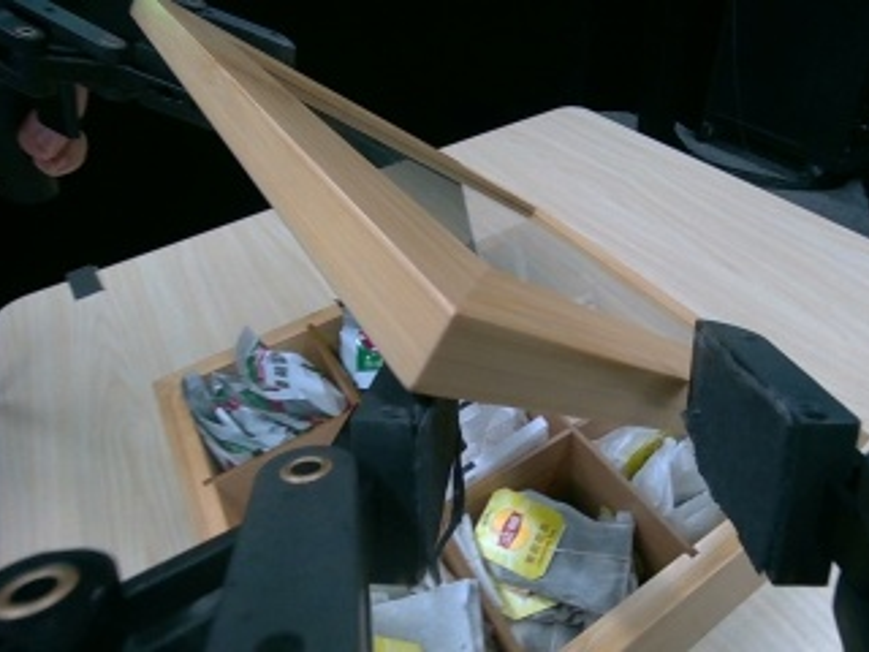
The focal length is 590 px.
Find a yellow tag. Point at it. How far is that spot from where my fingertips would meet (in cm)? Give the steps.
Where the fingertips would meet: at (569, 359), depth: about 11.2 cm
Yellow tag: at (522, 522), depth: about 23.6 cm
Forward = object depth - fingertip depth = 23.6 - 11.2 = 12.4 cm
Right of the fingertips: about -0.9 cm
Down from the fingertips: about 7.2 cm
Total distance = sqrt(forward^2 + right^2 + down^2) = sqrt(12.4^2 + (-0.9)^2 + 7.2^2) = 14.4 cm
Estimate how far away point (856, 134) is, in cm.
162.5
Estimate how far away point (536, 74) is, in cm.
148.8
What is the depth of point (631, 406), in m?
0.100
